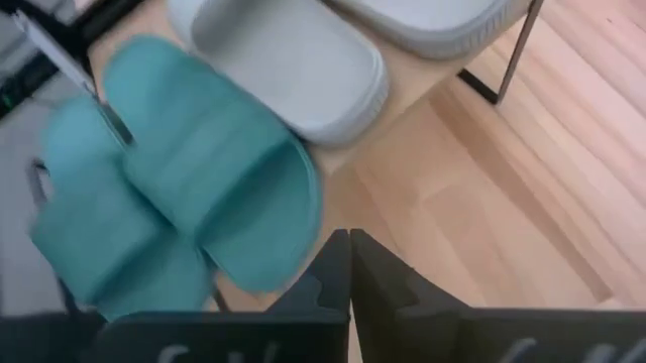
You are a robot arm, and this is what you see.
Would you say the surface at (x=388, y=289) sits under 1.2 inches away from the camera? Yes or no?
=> no
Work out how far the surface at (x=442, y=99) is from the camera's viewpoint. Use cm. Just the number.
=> 36.4
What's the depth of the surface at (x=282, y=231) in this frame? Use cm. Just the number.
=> 21.0
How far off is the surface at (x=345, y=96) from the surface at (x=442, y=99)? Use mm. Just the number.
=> 200
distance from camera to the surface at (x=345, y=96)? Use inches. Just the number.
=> 8.2
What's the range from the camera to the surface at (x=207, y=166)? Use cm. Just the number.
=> 20.6
